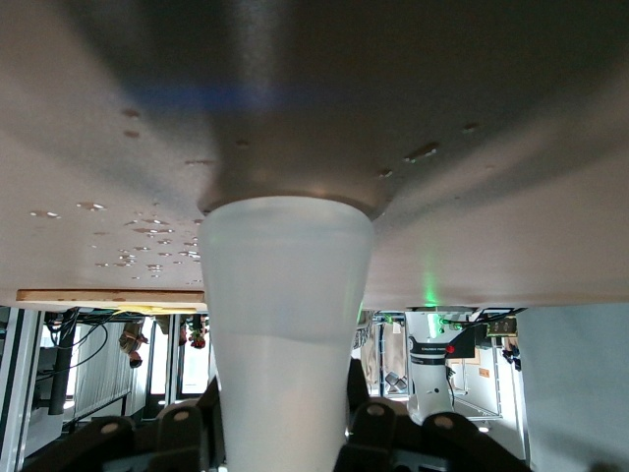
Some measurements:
(1) In this picture, how far from the camera is point (596, 361) (millimeters)?
Solution: 1499 millimeters
(2) In this picture, how far from the camera is point (361, 162) (millimeters)?
Solution: 101 millimeters
(3) In this picture, how far from the camera is point (389, 106) (millimeters)?
Solution: 74 millimeters
(4) In this picture, how far from the camera is point (394, 214) (millimeters)?
Solution: 151 millimeters
(5) In this picture, how far from the camera is point (317, 236) (millimeters)?
Solution: 121 millimeters
